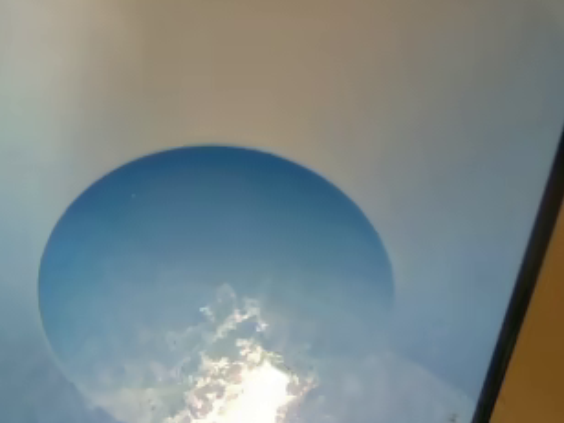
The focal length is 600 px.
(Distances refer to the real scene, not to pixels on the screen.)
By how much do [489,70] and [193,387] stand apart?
53 mm

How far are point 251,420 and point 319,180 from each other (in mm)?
36

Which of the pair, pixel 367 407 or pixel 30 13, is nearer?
pixel 30 13

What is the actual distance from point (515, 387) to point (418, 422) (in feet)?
2.967

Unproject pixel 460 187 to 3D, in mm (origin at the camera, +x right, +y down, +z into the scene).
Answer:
(21, -3, 73)

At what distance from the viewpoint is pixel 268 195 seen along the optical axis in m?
0.071

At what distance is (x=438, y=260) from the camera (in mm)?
76

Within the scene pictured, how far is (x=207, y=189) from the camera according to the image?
71mm

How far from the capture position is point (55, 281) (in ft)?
0.235

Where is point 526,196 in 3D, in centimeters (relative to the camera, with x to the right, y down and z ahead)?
(2.8, -0.2, 7.3)

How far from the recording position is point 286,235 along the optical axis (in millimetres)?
73

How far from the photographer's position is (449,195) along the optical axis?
7.3cm

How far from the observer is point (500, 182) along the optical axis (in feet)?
0.238

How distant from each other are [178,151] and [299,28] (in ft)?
0.062

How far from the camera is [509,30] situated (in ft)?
0.217

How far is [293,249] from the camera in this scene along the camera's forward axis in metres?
0.074

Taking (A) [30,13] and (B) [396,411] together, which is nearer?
(A) [30,13]

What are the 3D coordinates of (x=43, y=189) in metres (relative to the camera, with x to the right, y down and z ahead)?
(-0.028, -0.003, 0.068)
